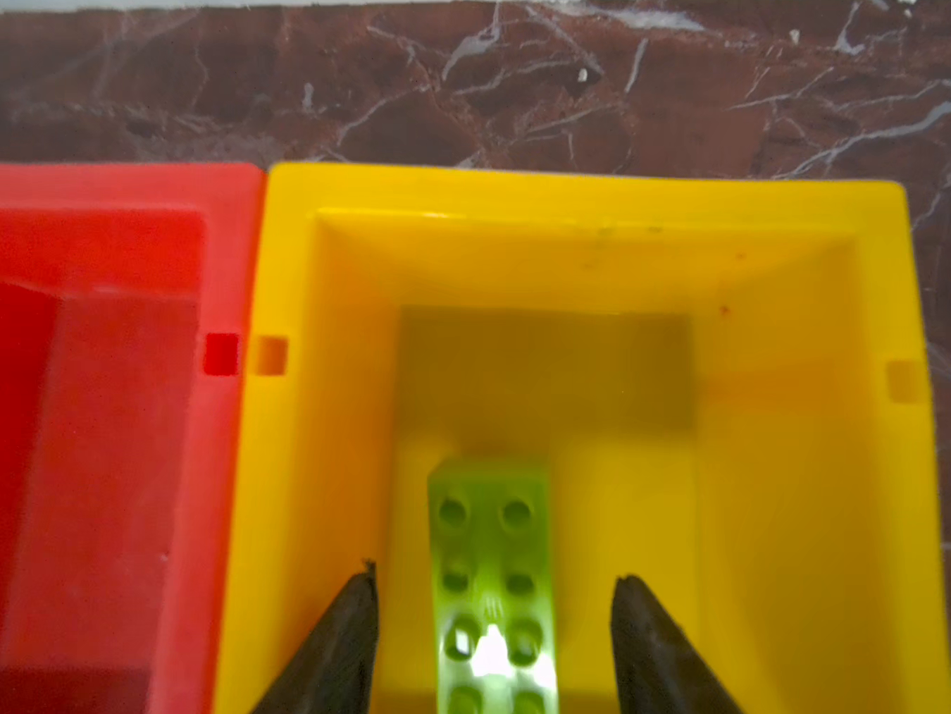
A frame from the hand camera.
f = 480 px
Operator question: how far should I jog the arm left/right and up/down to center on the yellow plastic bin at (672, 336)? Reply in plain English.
6.0 centimeters to the right and 1.3 centimeters up, roughly.
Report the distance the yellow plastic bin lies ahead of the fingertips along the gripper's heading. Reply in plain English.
7.8 centimeters from the fingertips.
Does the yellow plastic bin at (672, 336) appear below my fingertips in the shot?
No.
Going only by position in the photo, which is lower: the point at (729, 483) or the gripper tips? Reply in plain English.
The gripper tips are lower in the photo.
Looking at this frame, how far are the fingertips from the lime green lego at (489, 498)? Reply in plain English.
Distance is 2.7 centimeters.
